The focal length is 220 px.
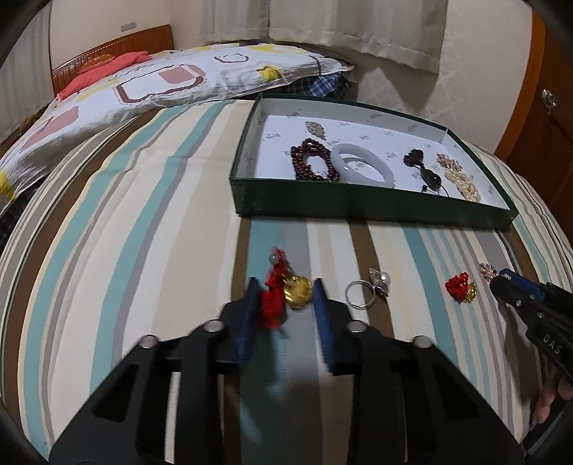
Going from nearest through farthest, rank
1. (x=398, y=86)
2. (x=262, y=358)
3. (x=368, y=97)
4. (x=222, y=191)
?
(x=262, y=358)
(x=222, y=191)
(x=398, y=86)
(x=368, y=97)

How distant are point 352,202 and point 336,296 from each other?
0.222ft

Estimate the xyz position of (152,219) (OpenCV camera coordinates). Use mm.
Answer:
(-110, -9, 156)

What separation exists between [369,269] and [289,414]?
0.104 m

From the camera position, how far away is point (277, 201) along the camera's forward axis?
0.504 ft

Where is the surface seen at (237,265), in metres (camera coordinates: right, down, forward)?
(-0.031, 0.022, 0.138)

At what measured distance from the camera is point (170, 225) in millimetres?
155

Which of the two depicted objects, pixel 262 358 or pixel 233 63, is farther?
pixel 233 63

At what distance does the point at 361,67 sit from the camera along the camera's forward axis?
740 mm

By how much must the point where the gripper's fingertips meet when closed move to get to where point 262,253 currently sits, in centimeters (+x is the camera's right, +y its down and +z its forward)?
(-1.6, -2.0, 1.5)

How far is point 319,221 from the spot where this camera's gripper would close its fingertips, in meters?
0.061

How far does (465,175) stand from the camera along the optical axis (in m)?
0.211

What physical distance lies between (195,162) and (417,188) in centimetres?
23.7

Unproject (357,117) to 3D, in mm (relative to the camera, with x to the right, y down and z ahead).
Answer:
(109, -173, 291)

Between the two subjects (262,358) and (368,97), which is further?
(368,97)

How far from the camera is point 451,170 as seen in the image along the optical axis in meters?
0.234

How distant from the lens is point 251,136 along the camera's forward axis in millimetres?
217

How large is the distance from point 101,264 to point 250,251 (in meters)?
0.122

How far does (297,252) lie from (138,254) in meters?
0.117

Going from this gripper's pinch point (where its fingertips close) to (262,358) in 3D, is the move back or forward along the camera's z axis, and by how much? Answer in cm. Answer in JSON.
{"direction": "back", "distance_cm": 2.8}

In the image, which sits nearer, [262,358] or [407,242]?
[262,358]

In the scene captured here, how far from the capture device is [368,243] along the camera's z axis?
0.513 ft

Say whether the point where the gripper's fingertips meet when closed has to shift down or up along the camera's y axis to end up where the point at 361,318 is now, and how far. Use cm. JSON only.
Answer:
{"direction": "down", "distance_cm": 1.8}

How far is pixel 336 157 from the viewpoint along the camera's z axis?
0.188 metres

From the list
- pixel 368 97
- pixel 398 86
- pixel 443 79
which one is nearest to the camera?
pixel 443 79

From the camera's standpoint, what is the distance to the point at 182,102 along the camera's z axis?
42.9 centimetres

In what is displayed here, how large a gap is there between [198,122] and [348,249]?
0.890 feet
